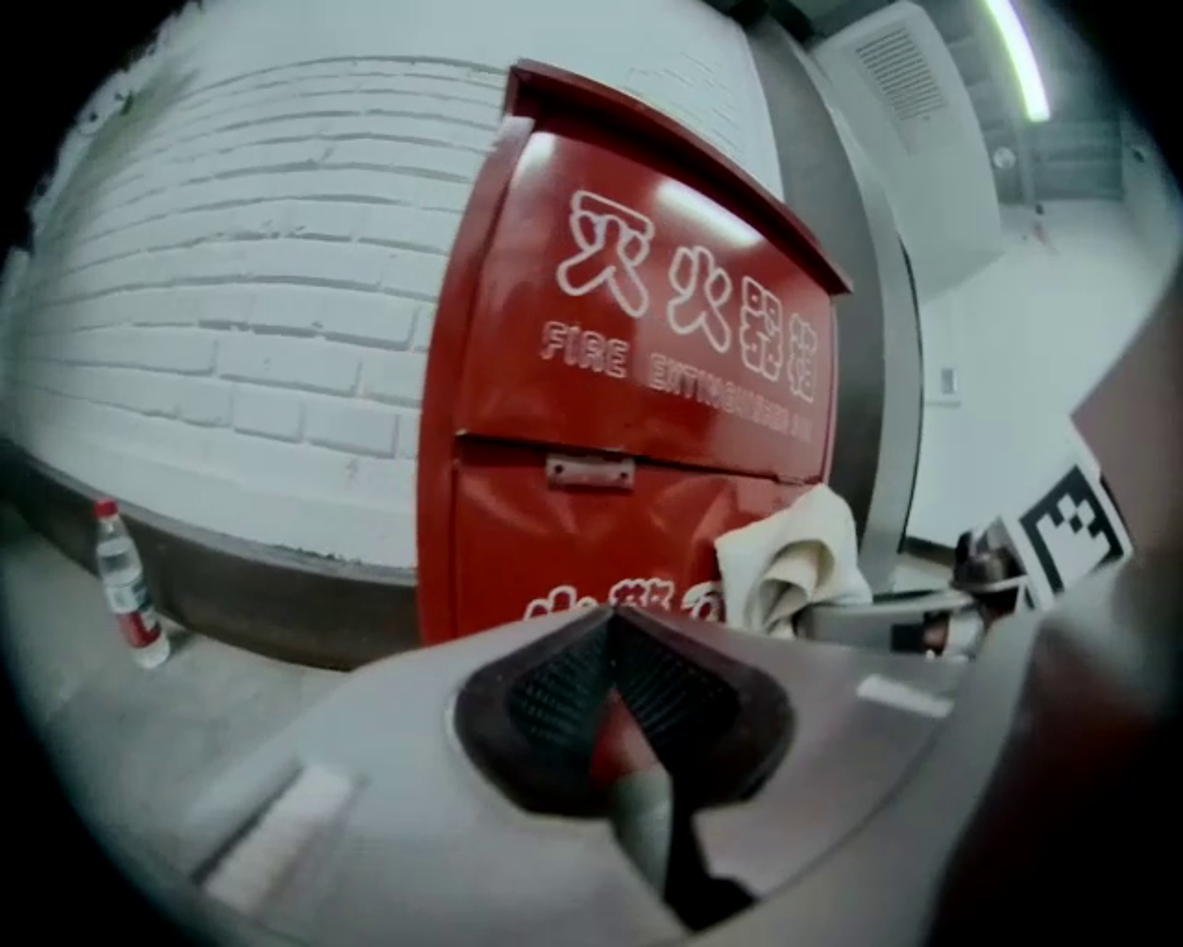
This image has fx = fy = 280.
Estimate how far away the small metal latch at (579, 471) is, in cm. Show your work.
Real size ≈ 4.5 cm
Endpoints: (545, 470), (634, 474)
Size in the image = √((634 − 545)² + (474 − 470)²) = 89 px
Depth = focal length × real size / size in the image = 280 × 4.5 / 89 = 14.2 cm
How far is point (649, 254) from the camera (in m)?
0.13
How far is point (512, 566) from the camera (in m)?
0.12
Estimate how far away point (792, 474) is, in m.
0.21
